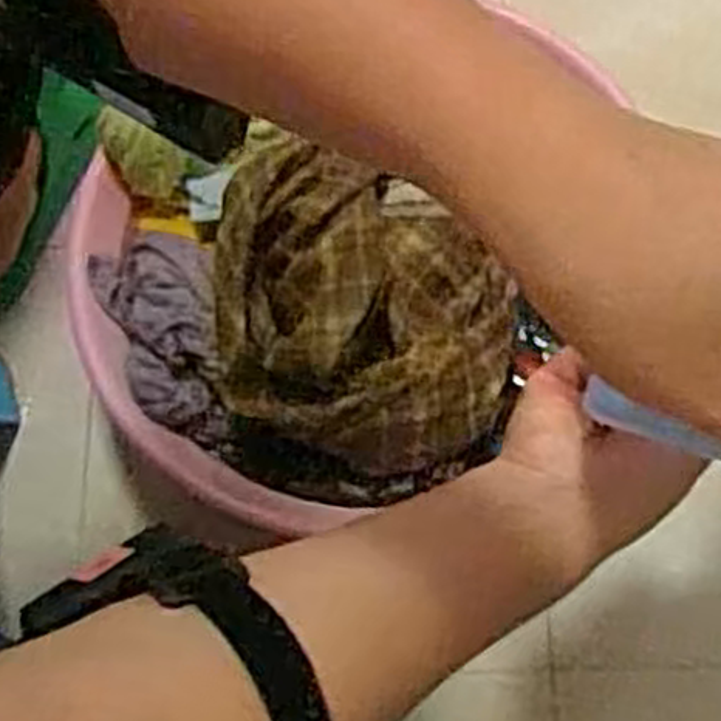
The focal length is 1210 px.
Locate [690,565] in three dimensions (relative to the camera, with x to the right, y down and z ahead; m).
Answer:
(0.204, 0.126, 0.753)

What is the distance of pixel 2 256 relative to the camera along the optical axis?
81.9 cm

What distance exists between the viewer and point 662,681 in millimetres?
745

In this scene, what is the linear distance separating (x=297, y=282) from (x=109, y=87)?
26.3cm

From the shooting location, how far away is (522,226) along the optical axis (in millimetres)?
257

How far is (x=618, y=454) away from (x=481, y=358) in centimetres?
17.1

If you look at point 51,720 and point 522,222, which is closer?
point 522,222

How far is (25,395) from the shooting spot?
0.81 m

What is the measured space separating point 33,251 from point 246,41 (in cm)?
57.7

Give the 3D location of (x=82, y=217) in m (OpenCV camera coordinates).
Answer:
(-0.168, -0.087, 0.728)

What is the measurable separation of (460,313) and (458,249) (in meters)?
0.04

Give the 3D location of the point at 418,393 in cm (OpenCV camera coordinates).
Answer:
(3.1, 1.7, 64.6)

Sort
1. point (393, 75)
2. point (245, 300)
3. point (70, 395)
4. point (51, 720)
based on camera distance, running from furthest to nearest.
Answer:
point (70, 395) → point (245, 300) → point (51, 720) → point (393, 75)

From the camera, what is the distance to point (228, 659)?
388mm

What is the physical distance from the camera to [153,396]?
2.250 ft

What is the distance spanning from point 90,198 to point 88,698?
0.43 metres

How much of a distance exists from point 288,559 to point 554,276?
0.660 ft

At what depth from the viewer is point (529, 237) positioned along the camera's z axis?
0.26 metres

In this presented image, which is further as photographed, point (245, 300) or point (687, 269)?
point (245, 300)

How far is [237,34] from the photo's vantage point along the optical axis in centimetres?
28.0

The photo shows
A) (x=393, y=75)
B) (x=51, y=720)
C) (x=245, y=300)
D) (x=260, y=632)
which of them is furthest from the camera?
(x=245, y=300)

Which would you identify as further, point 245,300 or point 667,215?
point 245,300

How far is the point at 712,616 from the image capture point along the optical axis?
0.75 metres
